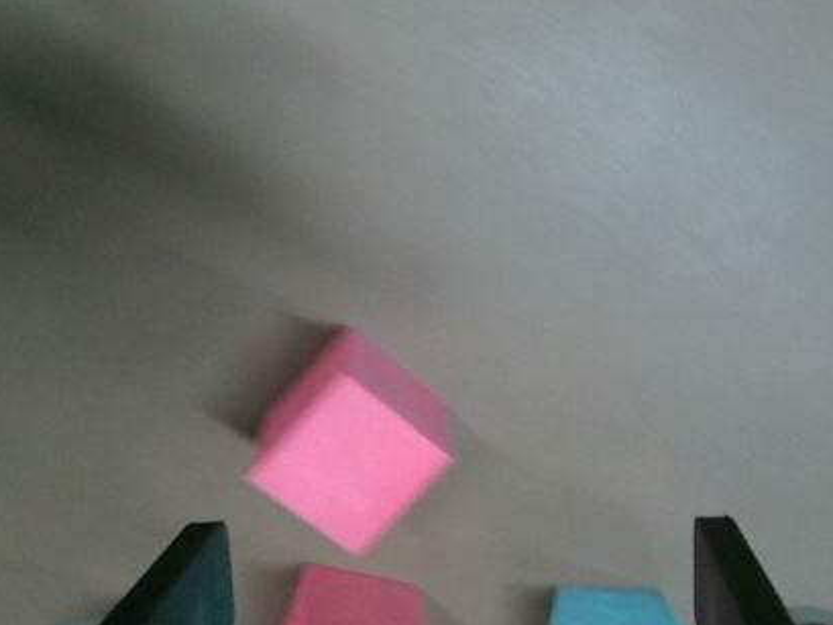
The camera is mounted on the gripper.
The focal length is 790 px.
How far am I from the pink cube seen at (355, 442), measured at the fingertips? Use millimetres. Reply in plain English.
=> From the fingertips, the distance to the pink cube seen at (355, 442) comes to 161 millimetres.
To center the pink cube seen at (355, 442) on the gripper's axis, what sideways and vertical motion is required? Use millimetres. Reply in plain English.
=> The in-plane displacement from the gripper axis to the pink cube seen at (355, 442) amounts to 52 millimetres left and 38 millimetres down.
